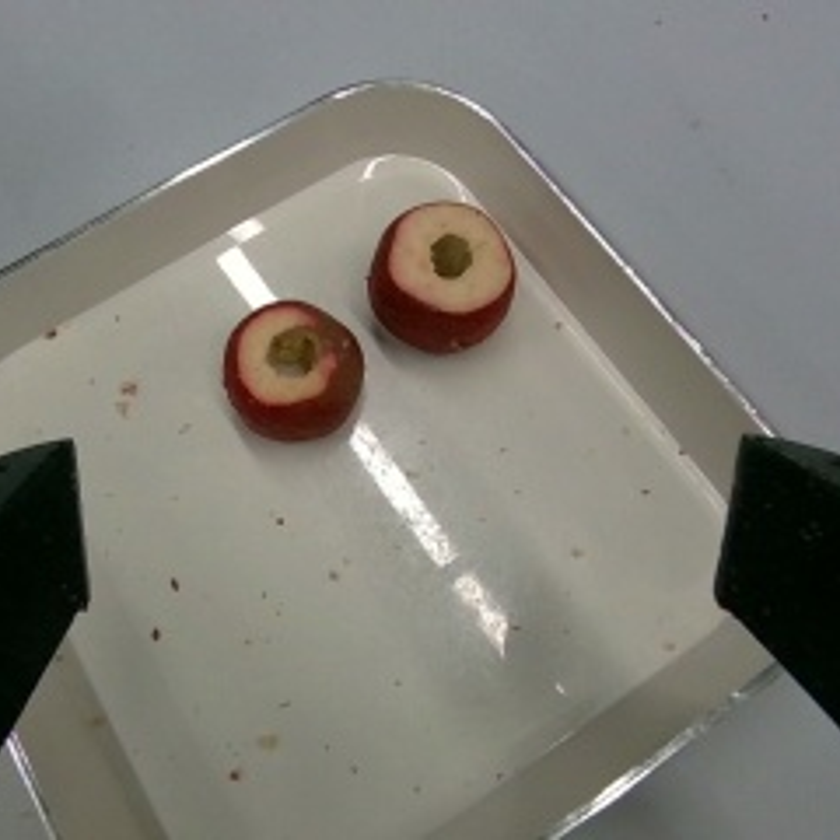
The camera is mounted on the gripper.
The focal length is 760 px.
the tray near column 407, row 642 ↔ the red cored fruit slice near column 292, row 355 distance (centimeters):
6.2
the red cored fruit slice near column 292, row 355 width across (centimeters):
2.7
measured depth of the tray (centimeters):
15.1
